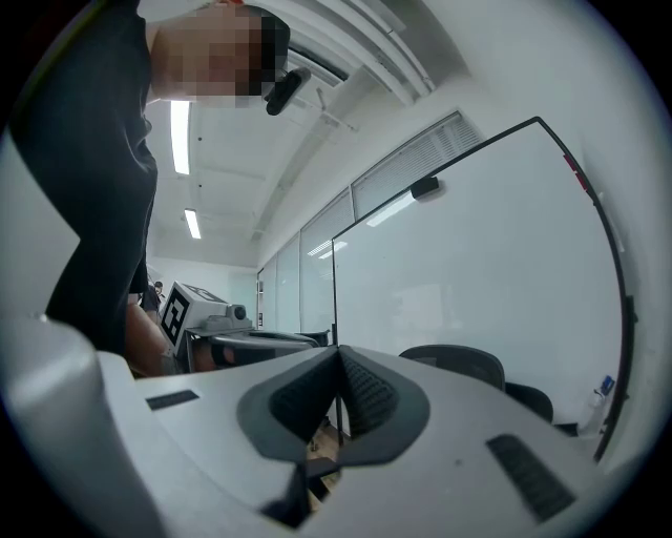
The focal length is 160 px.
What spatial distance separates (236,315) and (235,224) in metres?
4.479

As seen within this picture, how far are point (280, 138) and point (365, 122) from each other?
1.371 meters

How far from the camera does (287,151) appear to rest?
2.076m

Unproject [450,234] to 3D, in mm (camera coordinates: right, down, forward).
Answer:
(388, -115, 478)

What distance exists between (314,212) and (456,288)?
1.894m

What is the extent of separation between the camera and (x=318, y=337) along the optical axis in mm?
1052

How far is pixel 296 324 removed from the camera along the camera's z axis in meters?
2.141

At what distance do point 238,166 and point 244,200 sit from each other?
2.830 ft

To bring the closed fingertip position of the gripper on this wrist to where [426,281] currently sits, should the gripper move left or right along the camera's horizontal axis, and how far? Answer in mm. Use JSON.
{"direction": "right", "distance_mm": 330}

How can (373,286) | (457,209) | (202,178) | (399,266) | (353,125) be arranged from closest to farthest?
(457,209)
(399,266)
(373,286)
(353,125)
(202,178)

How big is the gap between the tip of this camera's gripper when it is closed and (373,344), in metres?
0.700

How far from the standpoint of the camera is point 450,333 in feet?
1.448

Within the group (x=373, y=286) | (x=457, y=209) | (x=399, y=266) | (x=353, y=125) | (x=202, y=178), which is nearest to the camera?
(x=457, y=209)

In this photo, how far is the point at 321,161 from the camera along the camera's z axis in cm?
205.0

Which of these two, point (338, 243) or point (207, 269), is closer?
point (338, 243)

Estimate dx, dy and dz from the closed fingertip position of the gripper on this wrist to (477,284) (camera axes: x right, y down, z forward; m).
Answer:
(0.432, -0.003, 0.290)

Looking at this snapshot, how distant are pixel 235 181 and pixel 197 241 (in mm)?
2198

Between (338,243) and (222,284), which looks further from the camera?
(222,284)

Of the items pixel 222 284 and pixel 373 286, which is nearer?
pixel 373 286

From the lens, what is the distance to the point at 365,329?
0.762m

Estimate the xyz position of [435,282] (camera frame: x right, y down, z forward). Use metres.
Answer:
(0.342, 0.050, 0.514)

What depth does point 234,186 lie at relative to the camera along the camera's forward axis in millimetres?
2602

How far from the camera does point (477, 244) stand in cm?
40.4

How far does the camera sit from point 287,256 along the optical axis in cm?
260.5

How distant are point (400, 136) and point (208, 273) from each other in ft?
15.498

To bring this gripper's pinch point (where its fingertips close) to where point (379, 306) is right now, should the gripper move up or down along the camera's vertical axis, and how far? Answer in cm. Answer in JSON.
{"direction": "down", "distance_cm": 12.6}

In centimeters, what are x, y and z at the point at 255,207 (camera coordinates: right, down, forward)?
(-191.6, -138.8, 326.2)
